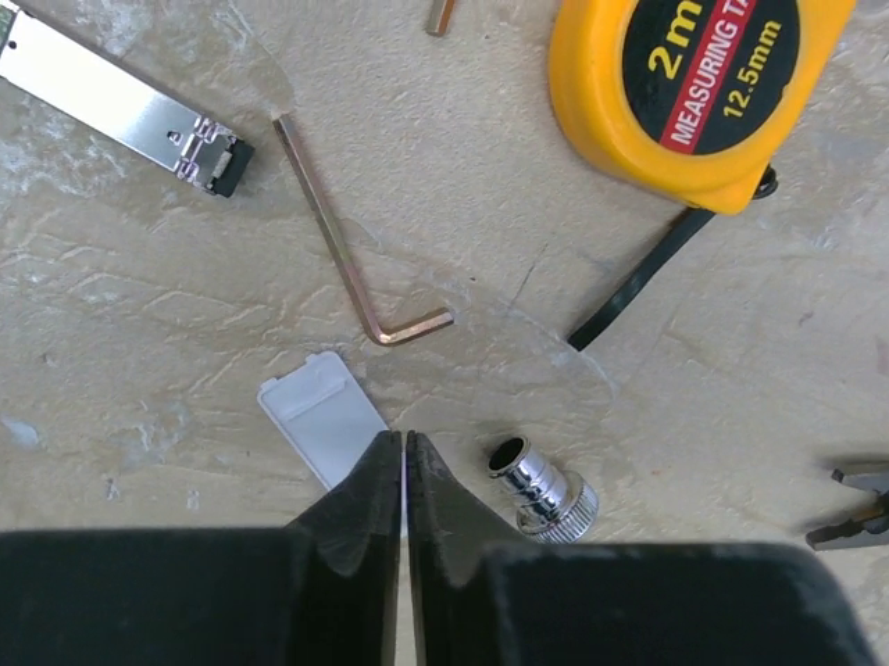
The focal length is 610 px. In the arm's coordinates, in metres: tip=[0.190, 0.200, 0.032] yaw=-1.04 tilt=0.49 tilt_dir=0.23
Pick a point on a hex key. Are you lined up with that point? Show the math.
Hex key: at (438, 318)
Spot straight below the gripper: (393, 413)
Error right in the picture ≈ 0.012 m
Error up in the picture ≈ 0.028 m
Picture right, in the arm's axes = (cos(yaw), sin(yaw)) = (cos(-1.04), sin(-1.04)) = (0.506, -0.862)
Picture up, in the arm's axes = (-sin(yaw), cos(yaw)) = (0.862, 0.506)
Move = error right × picture right + error up × picture up = 0.012 × (0.506, -0.862) + 0.028 × (0.862, 0.506) = (0.030, 0.004) m
New position = tip + move = (0.190, 0.200) + (0.030, 0.004) = (0.220, 0.204) m
Distance to move = √(0.030² + 0.004²) = 0.030 m
Lined up (within 0.02 m)? 0.030 ≥ 0.02, so no
